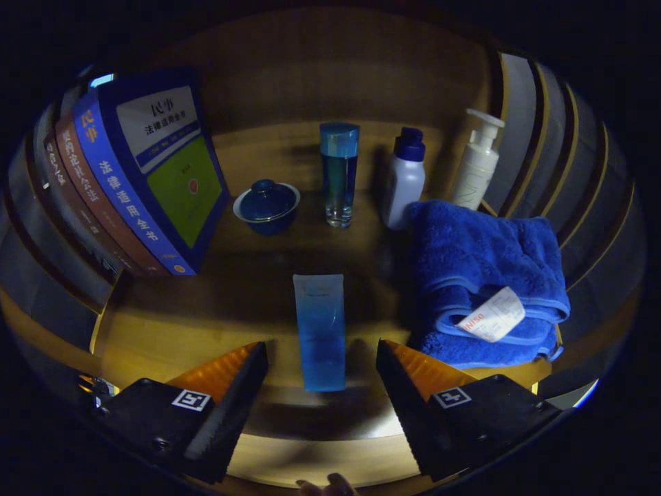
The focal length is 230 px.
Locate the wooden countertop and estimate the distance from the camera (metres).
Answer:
[200, 324], 0.183 metres

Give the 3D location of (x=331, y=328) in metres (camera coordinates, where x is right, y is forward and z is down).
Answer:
(0.001, 0.173, 0.076)

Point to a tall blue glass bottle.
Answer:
[339,173]

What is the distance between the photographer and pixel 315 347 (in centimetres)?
16.1

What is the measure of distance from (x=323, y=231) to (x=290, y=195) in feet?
0.205

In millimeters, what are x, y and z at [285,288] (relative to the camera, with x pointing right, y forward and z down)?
(-44, 214, 46)

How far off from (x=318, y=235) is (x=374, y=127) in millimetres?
177

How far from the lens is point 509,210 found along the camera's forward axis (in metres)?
0.213

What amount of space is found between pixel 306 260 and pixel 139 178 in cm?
19.3

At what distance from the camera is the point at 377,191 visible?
0.326 metres

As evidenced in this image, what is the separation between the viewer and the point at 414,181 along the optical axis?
7.96 inches

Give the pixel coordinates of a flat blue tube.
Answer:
[319, 331]

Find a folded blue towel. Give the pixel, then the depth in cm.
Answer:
(486, 282), 12.9 cm

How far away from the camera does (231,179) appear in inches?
12.12

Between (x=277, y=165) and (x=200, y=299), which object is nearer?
(x=200, y=299)

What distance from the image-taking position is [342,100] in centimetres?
21.8

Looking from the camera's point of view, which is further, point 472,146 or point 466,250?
point 472,146

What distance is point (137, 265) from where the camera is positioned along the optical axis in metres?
0.198

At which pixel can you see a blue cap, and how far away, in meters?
(410,145), 0.181 meters

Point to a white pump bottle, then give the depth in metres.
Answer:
(478, 162), 0.192 metres

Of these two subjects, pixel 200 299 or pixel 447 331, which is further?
pixel 200 299

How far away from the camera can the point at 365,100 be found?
0.217 metres

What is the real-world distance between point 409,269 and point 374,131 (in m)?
0.202
